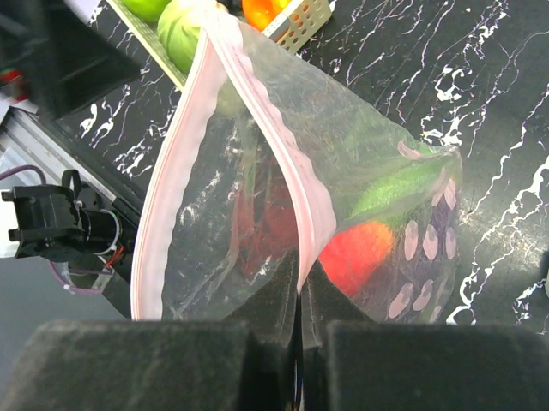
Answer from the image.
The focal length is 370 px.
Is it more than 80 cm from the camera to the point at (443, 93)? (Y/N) N.
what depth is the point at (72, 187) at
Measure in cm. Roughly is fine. Around 57 cm.
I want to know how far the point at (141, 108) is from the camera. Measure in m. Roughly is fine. Around 0.58 m.
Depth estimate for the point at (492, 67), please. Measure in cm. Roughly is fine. Around 39 cm.
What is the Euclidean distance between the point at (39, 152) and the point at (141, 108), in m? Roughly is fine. Around 0.22 m.
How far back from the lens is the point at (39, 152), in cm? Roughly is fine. Around 66 cm.
